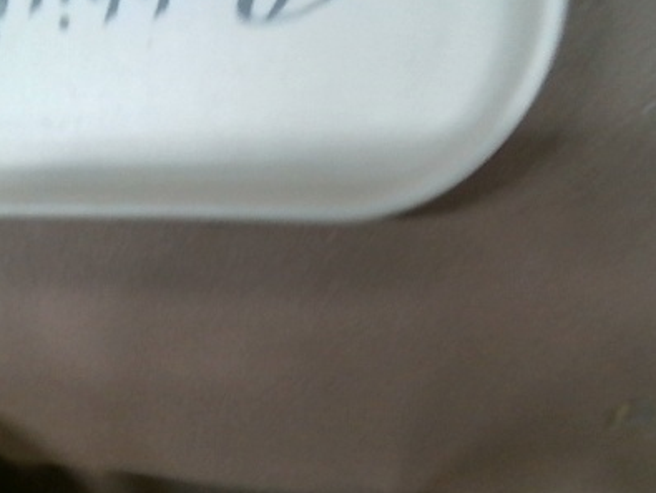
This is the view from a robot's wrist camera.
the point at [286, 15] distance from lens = 4.5 inches
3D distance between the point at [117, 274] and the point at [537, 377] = 3.5 inches
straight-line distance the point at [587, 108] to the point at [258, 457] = 3.7 inches
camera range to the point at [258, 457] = 5.4 inches
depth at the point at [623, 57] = 4.3 inches
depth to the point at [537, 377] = 4.7 inches
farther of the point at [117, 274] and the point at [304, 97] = The point at [117, 274]
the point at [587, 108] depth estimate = 4.4 inches
